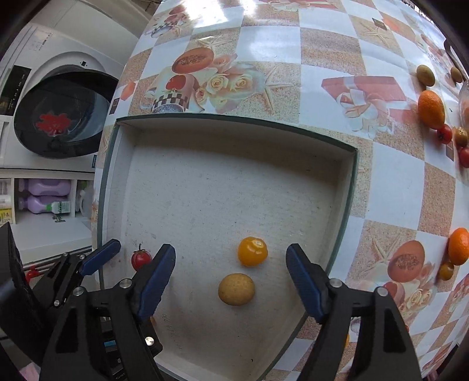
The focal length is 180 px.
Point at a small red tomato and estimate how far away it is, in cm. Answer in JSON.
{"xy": [140, 257], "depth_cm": 15.6}
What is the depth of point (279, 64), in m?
0.126
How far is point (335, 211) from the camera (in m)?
0.112
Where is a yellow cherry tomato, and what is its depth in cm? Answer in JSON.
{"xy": [253, 251], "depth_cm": 12.7}
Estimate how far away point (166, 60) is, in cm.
16.4
